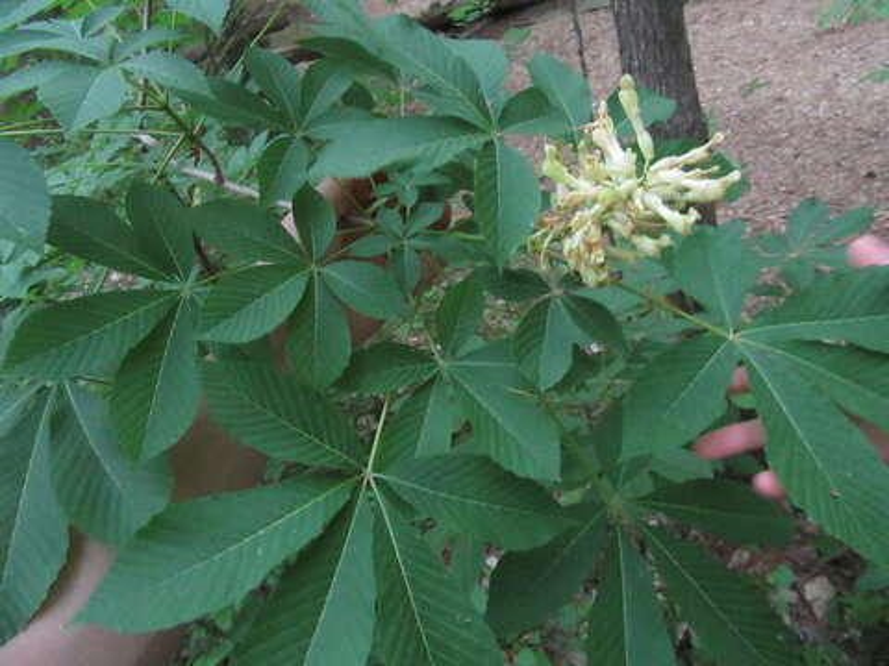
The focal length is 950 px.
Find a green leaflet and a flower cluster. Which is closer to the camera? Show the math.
Green leaflet: at (212, 552), depth ≈ 36.6 cm
Flower cluster: at (623, 195), depth ≈ 41.9 cm
Compare the depths: 36.6 < 41.9
Closer to the camera: green leaflet
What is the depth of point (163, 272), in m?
0.45
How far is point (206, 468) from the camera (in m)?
0.47
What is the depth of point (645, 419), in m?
0.40
